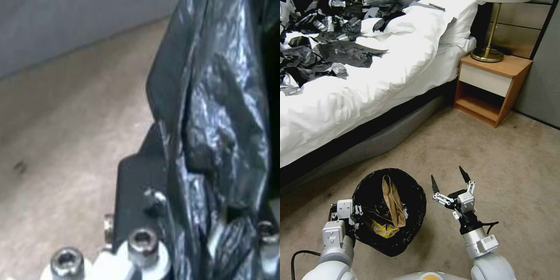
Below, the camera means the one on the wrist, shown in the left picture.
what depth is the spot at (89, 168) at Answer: About 48.4 centimeters
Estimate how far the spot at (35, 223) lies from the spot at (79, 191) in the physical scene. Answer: About 6.2 centimeters
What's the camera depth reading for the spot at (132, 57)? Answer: About 57.3 centimeters
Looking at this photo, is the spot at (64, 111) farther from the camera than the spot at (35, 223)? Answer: Yes
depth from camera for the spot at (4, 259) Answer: About 43.0 centimeters
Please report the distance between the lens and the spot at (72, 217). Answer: About 45.3 centimeters
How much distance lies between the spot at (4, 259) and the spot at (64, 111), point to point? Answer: About 18.1 centimeters
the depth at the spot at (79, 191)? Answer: About 46.9 centimeters
